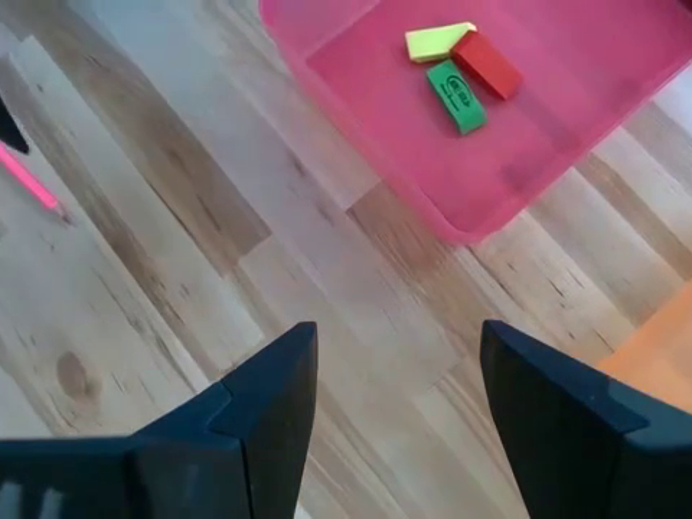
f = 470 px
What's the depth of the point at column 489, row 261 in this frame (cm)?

The point at column 489, row 261 sits about 29.3 cm away.

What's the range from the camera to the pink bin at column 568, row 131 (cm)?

The depth is 30.4 cm.

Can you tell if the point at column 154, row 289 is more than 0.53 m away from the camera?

no

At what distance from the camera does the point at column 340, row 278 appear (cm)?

Roughly 29.6 cm from the viewpoint.

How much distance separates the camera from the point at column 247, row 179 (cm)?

Looks like 31.2 cm.

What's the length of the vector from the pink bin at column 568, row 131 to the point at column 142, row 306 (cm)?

Best guess: 30.0 cm.

